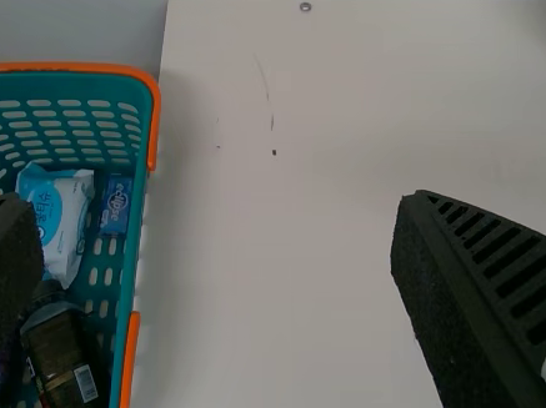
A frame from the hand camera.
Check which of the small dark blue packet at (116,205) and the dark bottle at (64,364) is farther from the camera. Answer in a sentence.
The small dark blue packet is deeper.
